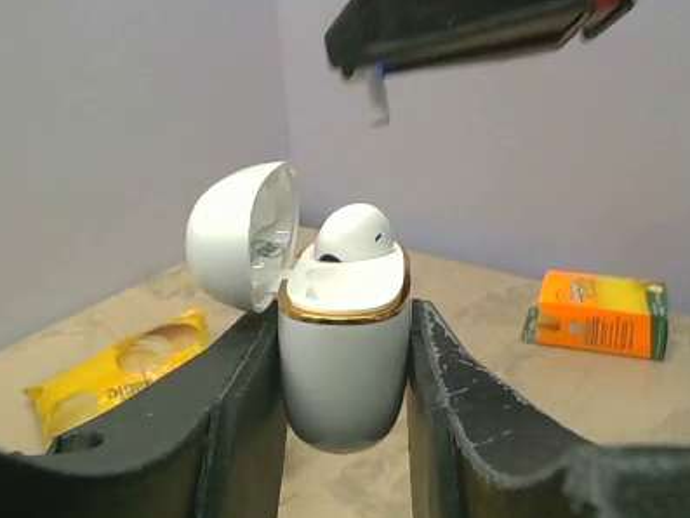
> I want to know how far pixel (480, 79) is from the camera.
77.7 centimetres
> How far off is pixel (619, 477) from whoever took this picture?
3.3 centimetres
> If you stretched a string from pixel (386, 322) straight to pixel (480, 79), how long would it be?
71.6 centimetres
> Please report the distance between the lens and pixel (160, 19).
78.4 centimetres
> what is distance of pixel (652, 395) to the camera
56.8 centimetres
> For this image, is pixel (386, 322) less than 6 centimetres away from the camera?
Nope
